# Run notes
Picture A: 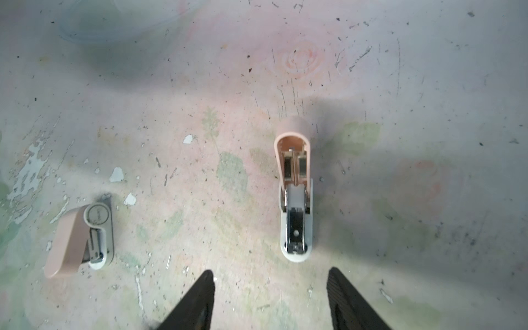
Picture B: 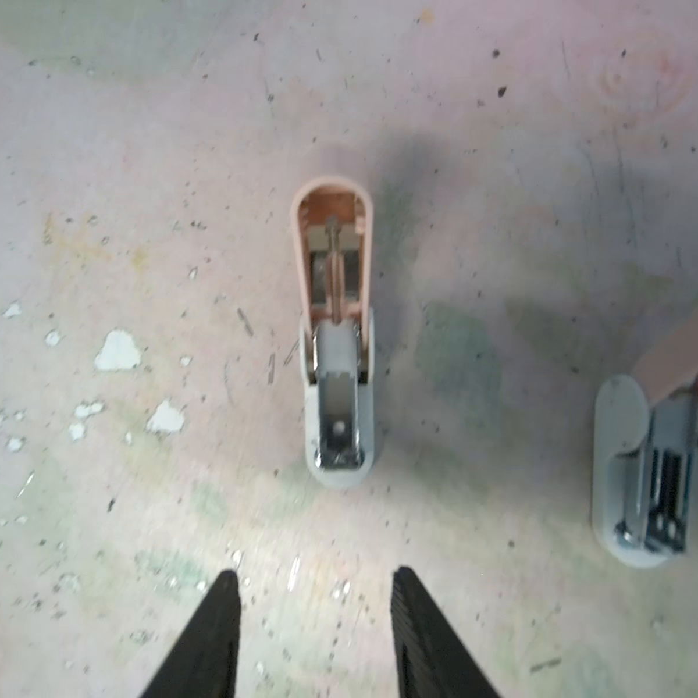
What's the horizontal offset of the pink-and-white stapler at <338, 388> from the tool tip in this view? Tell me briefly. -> Should be 12 millimetres to the right.
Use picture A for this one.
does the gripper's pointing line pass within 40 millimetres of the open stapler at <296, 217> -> yes
